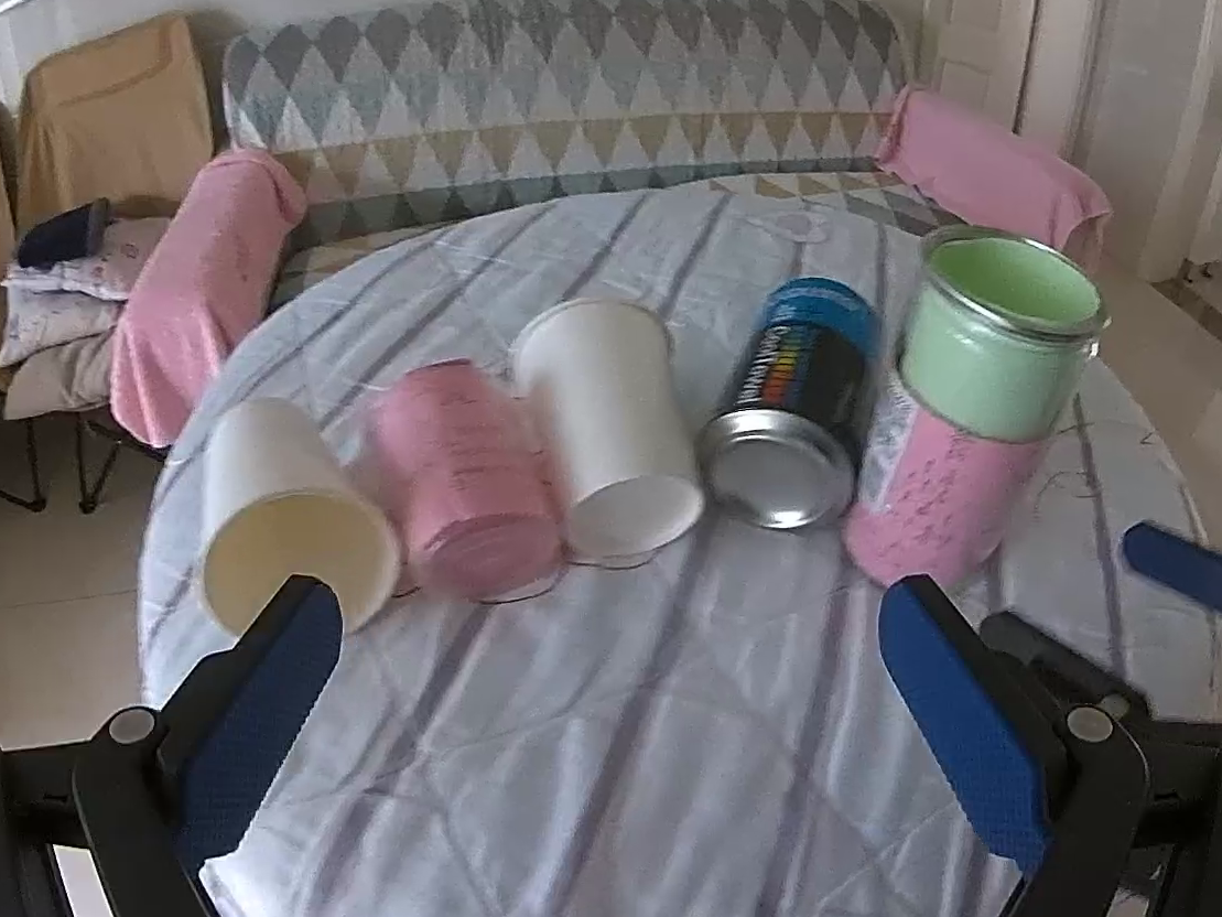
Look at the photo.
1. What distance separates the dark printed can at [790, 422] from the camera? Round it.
about 24 cm
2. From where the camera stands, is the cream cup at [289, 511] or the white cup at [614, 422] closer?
the cream cup
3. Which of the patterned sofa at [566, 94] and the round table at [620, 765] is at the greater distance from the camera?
the patterned sofa
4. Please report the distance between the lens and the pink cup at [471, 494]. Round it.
about 22 cm
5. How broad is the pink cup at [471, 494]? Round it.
about 5 cm
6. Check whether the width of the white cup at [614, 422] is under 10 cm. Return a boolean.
true
